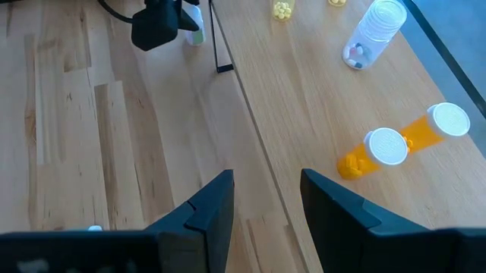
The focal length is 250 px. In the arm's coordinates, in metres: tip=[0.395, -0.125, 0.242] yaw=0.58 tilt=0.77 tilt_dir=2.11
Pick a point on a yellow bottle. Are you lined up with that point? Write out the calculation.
Yellow bottle: pixel (382, 151)
Going straight down, the gripper lands at: (248, 221)
Gap right in the image ≈ 0.080 m
Gap up in the image ≈ 0.029 m
Image right, in the arm's axes = (cos(yaw), sin(yaw)) = (cos(0.58), sin(0.58)) = (0.836, 0.548)
Image up, in the arm's axes = (-sin(yaw), cos(yaw)) = (-0.548, 0.836)
Move = gap right × image right + gap up × image up = 0.080 × (0.836, 0.548) + 0.029 × (-0.548, 0.836) = (0.051, 0.068) m
Goal = tip + move = (0.395, -0.125) + (0.051, 0.068) = (0.446, -0.057) m
Length of the move = √(0.051² + 0.068²) = 0.085 m
Lined up (within 0.02 m)? 0.085 ≥ 0.02, so no
